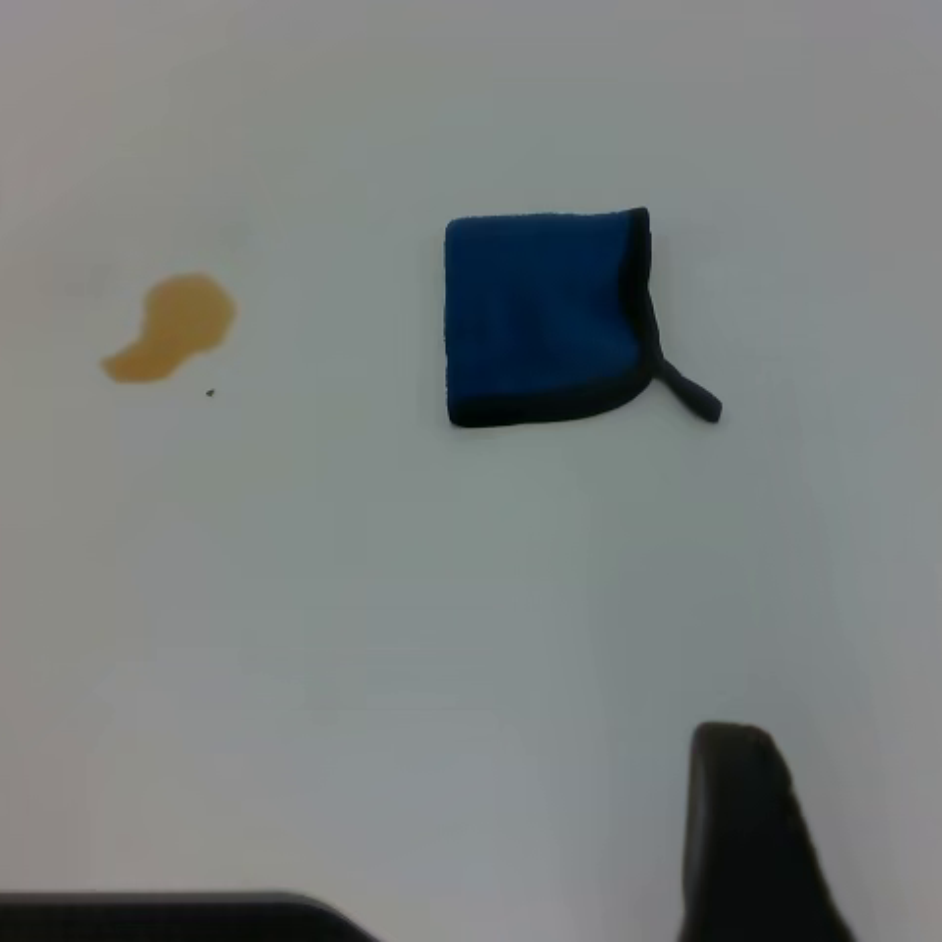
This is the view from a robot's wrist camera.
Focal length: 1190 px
Prompt: To tow the stain toward the nearer side edge of the picture, do you pull it right?
Response: no

Prompt: To slide the stain away from the centre of the photo, which side of it should I push, left or right?
Response: right

